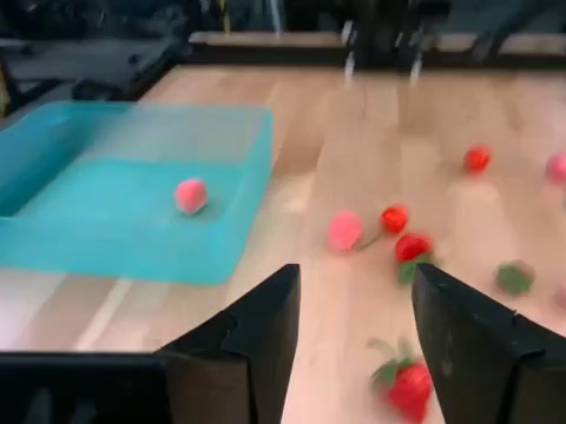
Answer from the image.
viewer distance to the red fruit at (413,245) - 29.5 cm
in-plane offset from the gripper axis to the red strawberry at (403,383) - 3.5 cm right and 10.7 cm down
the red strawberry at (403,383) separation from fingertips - 13.4 cm
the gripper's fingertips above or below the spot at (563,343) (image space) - above
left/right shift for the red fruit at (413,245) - 5.8 cm right
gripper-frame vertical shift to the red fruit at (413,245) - 6.7 cm down
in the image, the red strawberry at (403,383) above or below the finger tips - below
